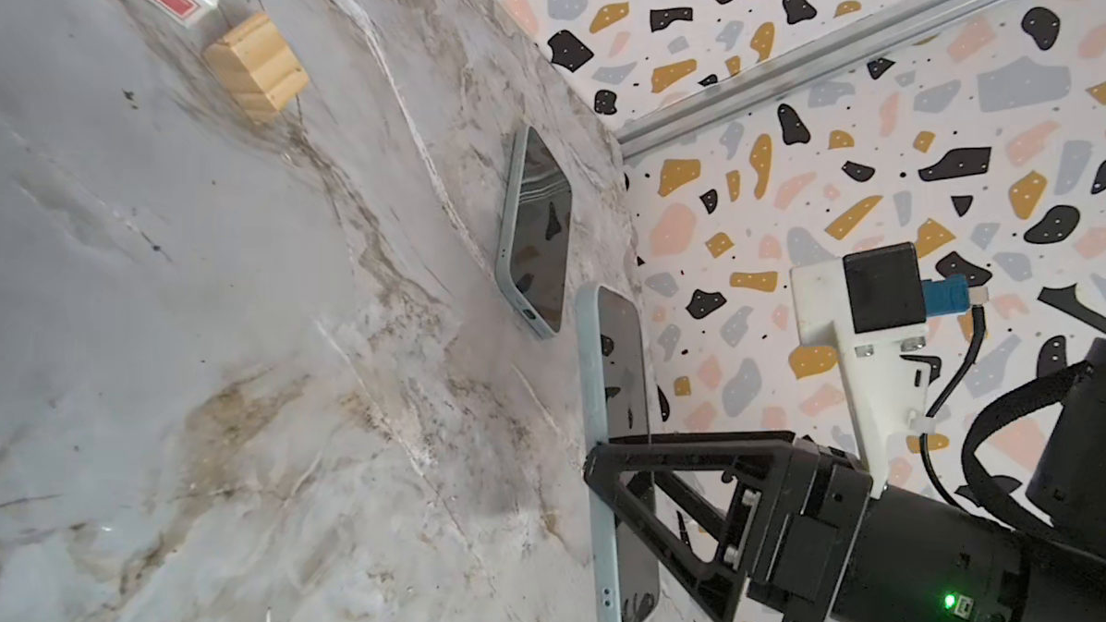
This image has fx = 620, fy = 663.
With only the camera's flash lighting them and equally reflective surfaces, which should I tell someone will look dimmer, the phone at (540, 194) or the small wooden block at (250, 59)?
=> the phone
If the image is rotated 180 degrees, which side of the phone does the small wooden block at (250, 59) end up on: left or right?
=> right
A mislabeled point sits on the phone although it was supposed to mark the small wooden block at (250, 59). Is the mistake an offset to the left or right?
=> right
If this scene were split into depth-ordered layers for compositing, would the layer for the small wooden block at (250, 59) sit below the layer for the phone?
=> no
